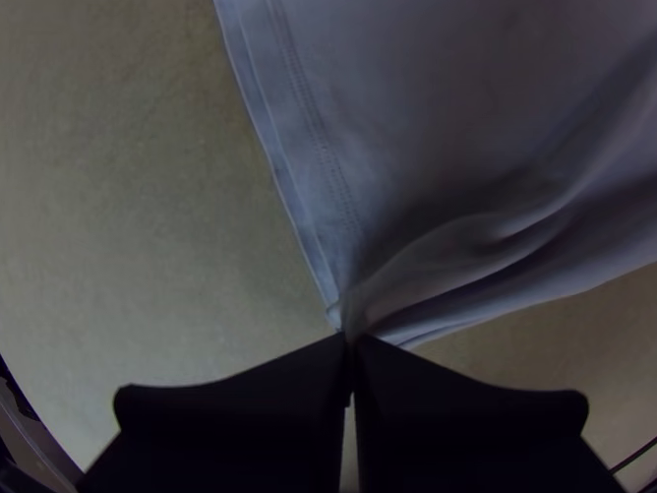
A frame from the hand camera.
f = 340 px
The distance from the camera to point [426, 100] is 0.123 m.
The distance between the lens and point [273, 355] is 0.157 m.
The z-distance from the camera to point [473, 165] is 0.128 m.
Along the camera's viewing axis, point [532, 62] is 0.112 m out.
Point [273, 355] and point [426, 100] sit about 0.133 m from each other.
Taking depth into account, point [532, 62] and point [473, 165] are 0.057 m apart.
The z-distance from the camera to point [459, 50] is 0.116 m.
